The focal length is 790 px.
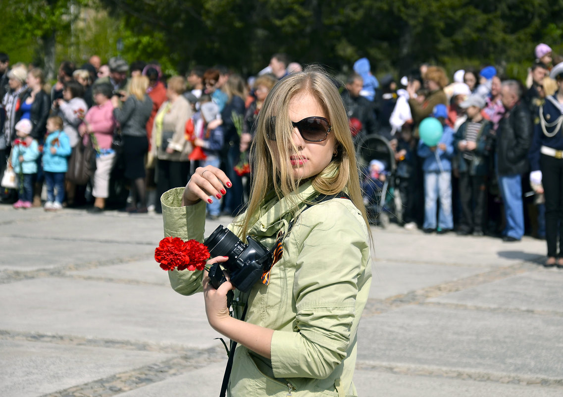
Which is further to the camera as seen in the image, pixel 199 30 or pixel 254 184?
pixel 199 30

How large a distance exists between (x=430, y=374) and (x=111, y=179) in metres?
8.72

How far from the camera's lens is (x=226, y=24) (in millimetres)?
36438

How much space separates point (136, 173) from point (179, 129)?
3.25 ft

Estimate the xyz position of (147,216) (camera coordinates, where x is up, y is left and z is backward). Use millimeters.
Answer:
(-279, 2044, -12000)

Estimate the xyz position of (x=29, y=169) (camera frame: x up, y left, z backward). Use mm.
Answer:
(459, 4017, -12578)

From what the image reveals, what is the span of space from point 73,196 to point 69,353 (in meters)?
8.31

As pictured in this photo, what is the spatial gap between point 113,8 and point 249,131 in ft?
94.1

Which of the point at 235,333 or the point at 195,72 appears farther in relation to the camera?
the point at 195,72

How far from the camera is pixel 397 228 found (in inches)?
452

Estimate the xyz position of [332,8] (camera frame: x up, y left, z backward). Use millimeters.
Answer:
(8570, -2299, -35500)

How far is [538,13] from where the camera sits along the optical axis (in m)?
35.2

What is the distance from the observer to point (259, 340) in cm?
209

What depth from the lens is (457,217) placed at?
11305 mm

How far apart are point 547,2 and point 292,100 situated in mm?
35368

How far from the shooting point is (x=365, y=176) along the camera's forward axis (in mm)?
2650

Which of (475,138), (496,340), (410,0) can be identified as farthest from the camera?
(410,0)

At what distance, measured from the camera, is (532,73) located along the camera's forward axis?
444 inches

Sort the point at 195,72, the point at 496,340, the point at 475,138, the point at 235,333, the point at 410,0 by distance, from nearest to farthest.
the point at 235,333
the point at 496,340
the point at 475,138
the point at 195,72
the point at 410,0

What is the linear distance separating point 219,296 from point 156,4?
36.4 m

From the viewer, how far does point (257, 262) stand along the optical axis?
83.7 inches

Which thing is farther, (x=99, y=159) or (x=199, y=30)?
(x=199, y=30)

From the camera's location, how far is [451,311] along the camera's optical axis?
6434 millimetres
